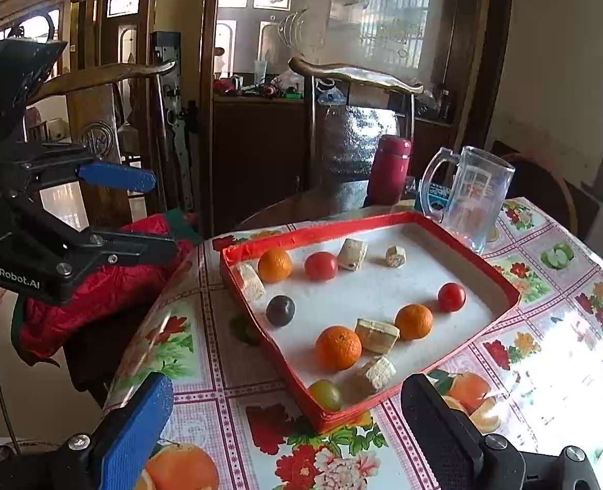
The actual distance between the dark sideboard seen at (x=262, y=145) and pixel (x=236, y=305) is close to 106cm.
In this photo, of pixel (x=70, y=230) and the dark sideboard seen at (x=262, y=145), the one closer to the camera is pixel (x=70, y=230).
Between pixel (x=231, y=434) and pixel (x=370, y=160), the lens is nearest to pixel (x=231, y=434).
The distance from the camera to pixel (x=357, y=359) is 23cm.
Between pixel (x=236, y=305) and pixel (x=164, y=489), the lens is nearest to pixel (x=164, y=489).
